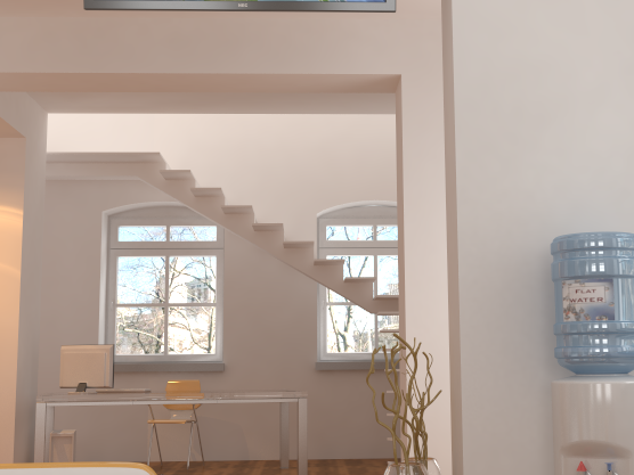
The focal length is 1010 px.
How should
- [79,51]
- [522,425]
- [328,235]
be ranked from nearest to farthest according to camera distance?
[522,425]
[79,51]
[328,235]

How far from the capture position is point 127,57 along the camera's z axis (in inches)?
278

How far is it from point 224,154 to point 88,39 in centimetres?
400

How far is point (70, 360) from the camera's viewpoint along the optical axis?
893 cm

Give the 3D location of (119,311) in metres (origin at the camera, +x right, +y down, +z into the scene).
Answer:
(-2.49, 0.93, 12.88)

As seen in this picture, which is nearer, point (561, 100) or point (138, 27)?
point (561, 100)

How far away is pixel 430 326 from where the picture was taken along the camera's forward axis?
6.85 m

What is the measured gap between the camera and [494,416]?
4.36m

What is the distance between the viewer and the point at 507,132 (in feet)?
14.8

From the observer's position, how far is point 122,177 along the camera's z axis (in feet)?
34.0

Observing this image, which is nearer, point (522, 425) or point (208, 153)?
point (522, 425)

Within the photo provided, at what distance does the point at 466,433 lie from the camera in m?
4.35

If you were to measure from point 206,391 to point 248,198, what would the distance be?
2.55 meters

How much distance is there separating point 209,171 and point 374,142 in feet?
5.98

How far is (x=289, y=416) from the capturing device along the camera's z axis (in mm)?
10661

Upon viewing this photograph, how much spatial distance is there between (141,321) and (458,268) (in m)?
8.94

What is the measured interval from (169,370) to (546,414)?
22.3 feet

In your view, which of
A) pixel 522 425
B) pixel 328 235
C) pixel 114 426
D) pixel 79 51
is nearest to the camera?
pixel 522 425

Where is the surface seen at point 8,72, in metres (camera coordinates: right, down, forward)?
(-2.13, -1.14, 7.04)

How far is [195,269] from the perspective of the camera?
12.9 m

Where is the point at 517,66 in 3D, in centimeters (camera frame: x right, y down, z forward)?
(91, -78, 456)

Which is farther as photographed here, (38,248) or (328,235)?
(328,235)

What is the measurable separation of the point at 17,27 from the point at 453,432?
434 centimetres
